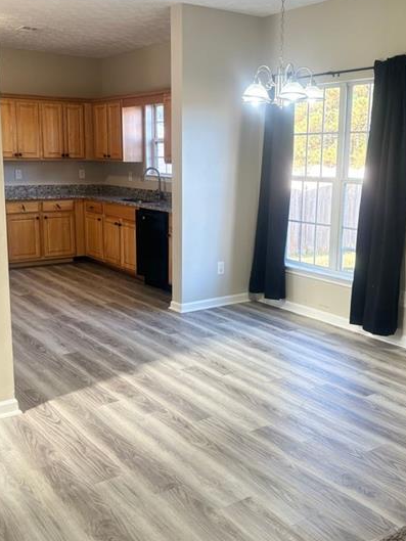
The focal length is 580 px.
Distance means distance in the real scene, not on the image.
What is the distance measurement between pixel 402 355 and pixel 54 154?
17.8 ft

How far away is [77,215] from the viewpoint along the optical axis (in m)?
8.01

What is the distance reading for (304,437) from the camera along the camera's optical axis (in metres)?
3.22

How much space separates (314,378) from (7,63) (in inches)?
238

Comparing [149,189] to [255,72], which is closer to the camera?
[255,72]

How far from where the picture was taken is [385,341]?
4.79 m

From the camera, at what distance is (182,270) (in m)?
5.62

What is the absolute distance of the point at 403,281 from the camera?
181 inches

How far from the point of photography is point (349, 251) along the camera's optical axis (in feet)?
17.1

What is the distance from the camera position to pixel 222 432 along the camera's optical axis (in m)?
3.28

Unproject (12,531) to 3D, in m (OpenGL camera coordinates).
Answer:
(-0.78, -1.07, -2.45)

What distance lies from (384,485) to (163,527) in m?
1.06

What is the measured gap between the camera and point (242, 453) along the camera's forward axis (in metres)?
3.05

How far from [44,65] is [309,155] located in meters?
4.37

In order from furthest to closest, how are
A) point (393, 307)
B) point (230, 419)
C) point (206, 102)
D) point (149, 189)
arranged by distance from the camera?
1. point (149, 189)
2. point (206, 102)
3. point (393, 307)
4. point (230, 419)

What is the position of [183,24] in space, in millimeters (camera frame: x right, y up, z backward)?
(-173, 2207, -5212)

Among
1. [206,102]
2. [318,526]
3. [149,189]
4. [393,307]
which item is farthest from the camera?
[149,189]

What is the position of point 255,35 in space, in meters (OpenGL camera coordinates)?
(0.51, 2.31, -5.68)

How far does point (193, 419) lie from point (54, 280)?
410cm

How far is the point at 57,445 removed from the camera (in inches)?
124

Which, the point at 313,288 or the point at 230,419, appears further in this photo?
the point at 313,288

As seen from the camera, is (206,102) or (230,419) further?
(206,102)

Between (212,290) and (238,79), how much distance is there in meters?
2.09
